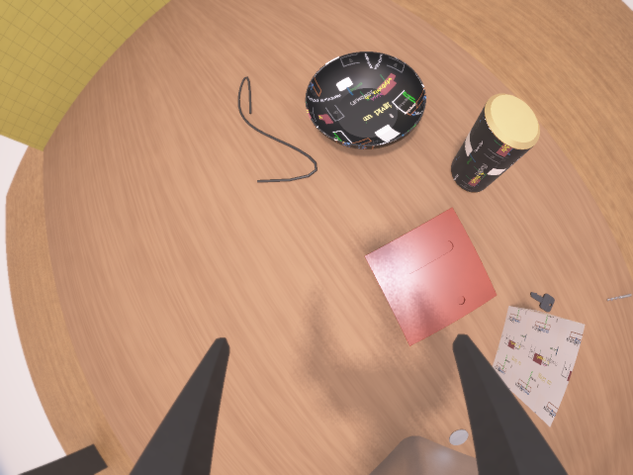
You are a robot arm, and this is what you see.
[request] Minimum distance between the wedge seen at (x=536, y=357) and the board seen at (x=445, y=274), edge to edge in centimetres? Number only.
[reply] 3
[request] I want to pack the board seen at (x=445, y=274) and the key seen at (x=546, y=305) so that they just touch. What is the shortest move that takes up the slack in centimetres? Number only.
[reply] 6
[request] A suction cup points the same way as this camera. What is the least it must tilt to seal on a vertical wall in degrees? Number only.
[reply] 75
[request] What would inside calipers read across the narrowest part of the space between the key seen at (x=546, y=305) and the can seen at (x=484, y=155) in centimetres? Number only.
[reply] 14
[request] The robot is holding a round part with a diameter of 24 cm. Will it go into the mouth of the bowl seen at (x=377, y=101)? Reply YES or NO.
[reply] NO
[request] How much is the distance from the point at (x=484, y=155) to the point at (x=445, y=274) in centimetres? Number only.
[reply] 13
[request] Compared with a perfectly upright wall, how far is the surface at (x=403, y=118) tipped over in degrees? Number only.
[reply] 55
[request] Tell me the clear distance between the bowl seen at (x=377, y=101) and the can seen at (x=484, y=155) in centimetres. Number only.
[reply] 5
